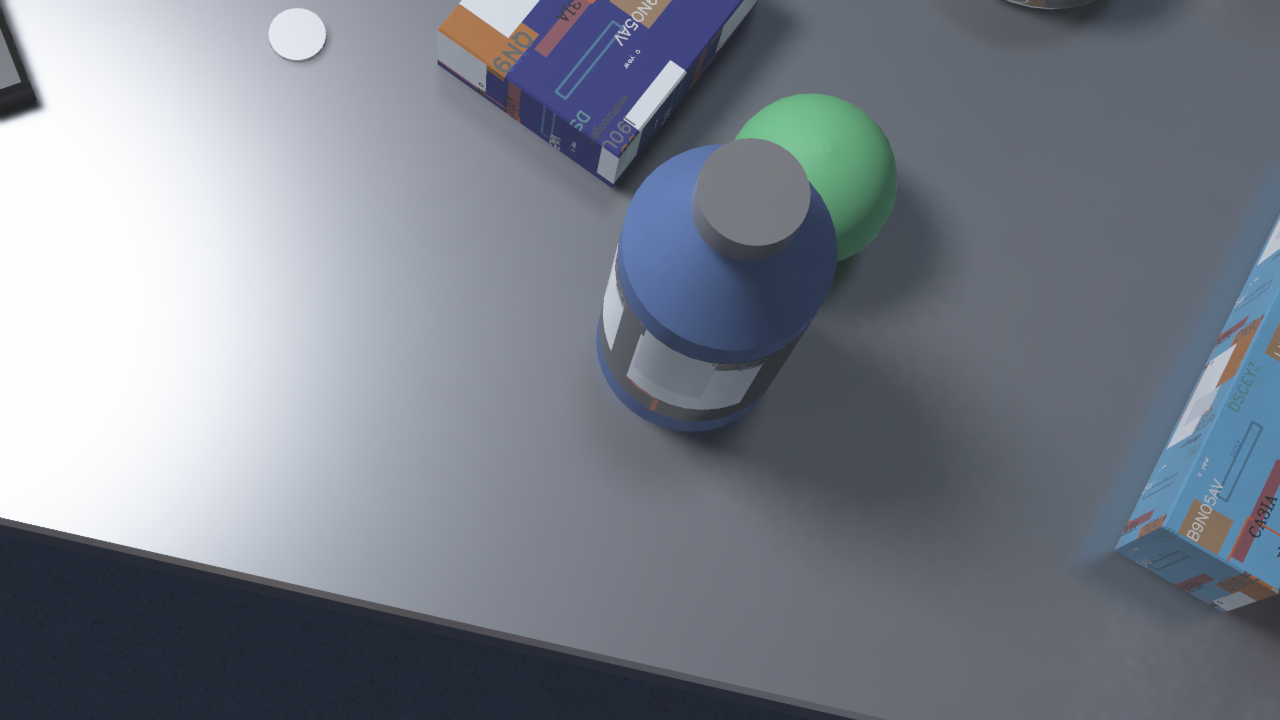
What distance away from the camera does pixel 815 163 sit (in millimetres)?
579

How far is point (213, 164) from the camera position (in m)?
0.619

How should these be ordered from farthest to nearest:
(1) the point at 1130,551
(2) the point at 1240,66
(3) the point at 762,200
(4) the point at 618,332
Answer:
(2) the point at 1240,66 > (1) the point at 1130,551 > (4) the point at 618,332 > (3) the point at 762,200

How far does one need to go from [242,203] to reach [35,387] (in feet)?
0.295

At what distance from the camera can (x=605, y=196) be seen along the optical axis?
630mm

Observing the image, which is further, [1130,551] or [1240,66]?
[1240,66]

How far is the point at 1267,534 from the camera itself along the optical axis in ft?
1.881

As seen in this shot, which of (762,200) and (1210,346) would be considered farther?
(1210,346)

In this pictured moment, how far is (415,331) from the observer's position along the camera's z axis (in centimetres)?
61.0

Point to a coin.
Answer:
(297, 35)

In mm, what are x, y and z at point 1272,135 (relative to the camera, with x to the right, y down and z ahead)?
(227, -80, 660)

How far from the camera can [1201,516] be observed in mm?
573

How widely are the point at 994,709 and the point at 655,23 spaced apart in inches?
9.91

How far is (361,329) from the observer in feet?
1.998

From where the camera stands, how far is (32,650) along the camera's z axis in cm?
147.1

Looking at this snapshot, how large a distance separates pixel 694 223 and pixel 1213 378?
0.218 metres

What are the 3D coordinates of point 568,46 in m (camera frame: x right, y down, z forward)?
(-0.024, -0.104, 0.612)
